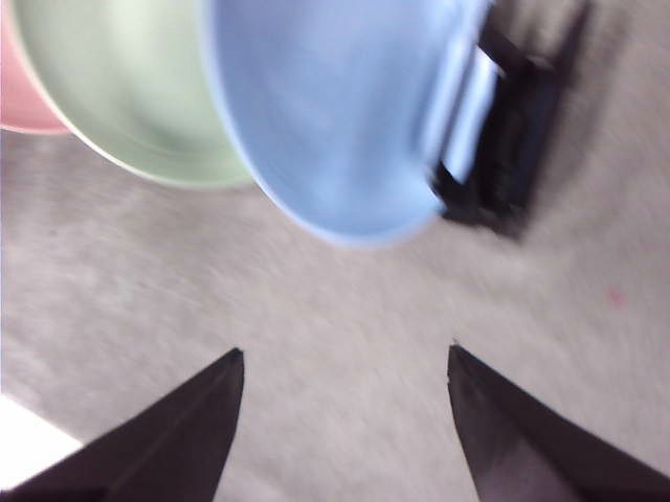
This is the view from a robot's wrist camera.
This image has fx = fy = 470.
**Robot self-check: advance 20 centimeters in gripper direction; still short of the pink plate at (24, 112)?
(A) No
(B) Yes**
B

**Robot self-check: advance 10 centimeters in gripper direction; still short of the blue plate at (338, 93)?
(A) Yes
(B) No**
A

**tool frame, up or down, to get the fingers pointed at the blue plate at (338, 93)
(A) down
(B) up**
B

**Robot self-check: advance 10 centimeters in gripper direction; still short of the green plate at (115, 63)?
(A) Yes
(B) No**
A

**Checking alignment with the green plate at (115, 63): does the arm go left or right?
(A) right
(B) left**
B

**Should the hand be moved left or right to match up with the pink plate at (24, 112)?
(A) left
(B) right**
A

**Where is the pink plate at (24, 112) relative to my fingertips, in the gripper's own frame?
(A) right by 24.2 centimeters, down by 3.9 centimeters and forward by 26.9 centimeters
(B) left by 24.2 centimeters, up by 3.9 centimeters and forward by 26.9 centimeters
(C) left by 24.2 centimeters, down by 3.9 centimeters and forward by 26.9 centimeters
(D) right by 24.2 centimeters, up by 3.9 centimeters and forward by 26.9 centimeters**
B

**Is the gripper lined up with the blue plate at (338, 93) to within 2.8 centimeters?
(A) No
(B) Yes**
A

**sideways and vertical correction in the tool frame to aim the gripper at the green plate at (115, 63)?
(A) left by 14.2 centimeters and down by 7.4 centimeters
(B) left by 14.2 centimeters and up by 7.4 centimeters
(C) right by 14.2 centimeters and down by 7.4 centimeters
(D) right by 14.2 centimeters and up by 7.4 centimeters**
B

